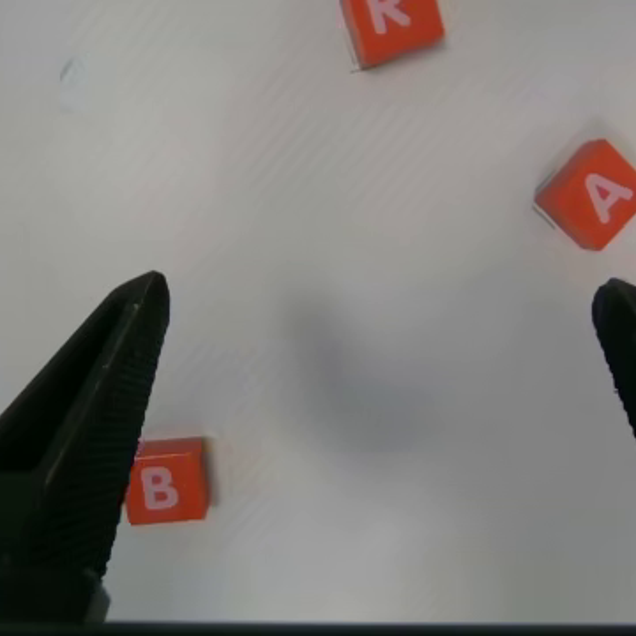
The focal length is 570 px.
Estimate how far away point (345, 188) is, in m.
0.218
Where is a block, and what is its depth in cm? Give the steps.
Pixel: (596, 193)
Edges: (563, 164), (624, 225)
Apparent size = √((624 − 563)² + (225 − 164)²) = 86 px
Real size ≈ 3.2 cm
Depth = focal length × real size ÷ apparent size = 570 × 3.2 ÷ 86 = 21.2 cm
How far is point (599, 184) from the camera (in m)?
0.208
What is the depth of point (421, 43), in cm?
19.7
